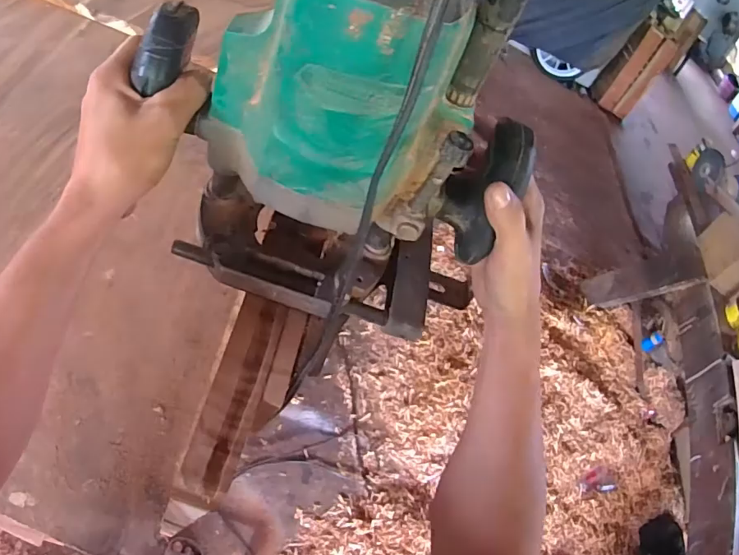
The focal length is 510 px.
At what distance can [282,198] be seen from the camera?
0.986 feet

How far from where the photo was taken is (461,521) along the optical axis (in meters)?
0.351

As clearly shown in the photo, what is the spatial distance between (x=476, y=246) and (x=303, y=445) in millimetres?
1345

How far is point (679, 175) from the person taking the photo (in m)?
2.026

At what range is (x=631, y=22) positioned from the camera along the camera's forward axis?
353.6 cm

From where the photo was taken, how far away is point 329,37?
8.62 inches

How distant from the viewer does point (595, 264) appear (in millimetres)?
2673

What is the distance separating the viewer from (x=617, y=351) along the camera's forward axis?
2219mm

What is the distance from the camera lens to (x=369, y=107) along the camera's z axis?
24.7 cm

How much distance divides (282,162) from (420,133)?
0.083m

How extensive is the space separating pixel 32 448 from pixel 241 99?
23.49 inches

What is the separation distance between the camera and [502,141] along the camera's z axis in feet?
1.074

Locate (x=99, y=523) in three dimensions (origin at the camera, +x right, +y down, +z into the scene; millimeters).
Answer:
(-338, 348, 559)

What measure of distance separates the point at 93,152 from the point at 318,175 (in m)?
0.136

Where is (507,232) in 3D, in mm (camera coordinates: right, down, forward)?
(92, -27, 320)

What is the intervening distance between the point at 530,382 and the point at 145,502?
1.754ft

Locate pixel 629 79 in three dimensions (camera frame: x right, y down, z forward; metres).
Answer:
(2.537, -1.660, 3.959)
